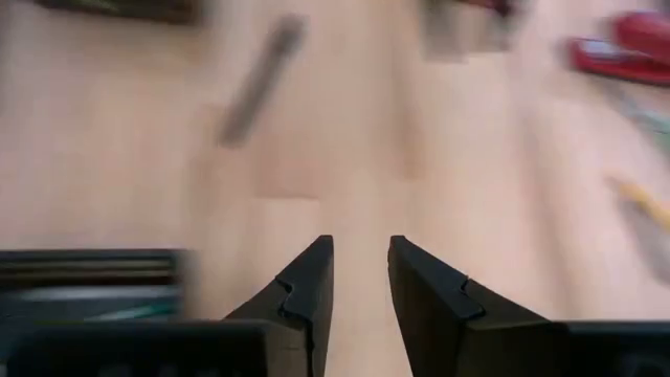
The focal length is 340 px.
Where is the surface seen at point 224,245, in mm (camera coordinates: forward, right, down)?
(244, -77, 39)

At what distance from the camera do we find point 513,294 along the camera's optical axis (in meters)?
0.277

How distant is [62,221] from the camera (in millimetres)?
227

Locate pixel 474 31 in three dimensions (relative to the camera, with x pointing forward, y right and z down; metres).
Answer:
(0.356, 0.150, -0.168)

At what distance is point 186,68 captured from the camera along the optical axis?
0.279 metres

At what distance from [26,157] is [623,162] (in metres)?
0.522

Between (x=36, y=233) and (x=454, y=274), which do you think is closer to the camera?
(x=454, y=274)

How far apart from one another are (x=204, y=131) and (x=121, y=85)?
2.89 inches

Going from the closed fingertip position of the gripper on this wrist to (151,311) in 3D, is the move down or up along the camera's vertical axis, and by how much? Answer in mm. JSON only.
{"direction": "down", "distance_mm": 59}

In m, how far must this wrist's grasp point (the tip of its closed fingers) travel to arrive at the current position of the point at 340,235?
0.155

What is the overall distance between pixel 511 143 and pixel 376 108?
5.33 inches

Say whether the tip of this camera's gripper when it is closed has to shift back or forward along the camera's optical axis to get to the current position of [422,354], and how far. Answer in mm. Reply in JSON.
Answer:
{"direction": "back", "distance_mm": 31}

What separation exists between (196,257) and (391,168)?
0.549ft

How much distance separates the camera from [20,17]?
263 mm

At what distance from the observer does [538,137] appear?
331 mm

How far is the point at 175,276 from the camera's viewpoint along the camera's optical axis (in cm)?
21.3

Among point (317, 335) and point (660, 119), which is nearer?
point (317, 335)

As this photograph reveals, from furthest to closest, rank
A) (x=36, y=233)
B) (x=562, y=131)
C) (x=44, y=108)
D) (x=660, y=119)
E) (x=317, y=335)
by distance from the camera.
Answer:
(x=660, y=119)
(x=562, y=131)
(x=44, y=108)
(x=36, y=233)
(x=317, y=335)

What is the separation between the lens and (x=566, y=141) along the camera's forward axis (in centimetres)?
33.6

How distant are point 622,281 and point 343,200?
263mm

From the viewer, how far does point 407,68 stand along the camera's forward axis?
0.324 meters

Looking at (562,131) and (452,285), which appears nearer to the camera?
(452,285)

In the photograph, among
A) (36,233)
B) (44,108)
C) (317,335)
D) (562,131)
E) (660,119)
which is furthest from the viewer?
(660,119)

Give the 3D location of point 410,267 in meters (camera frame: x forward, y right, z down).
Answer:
(0.083, 0.019, 0.019)

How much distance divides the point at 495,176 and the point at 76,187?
335 millimetres

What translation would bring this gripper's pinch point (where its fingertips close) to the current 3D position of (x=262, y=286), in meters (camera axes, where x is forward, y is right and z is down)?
(0.132, -0.060, 0.049)

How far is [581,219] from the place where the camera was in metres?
0.312
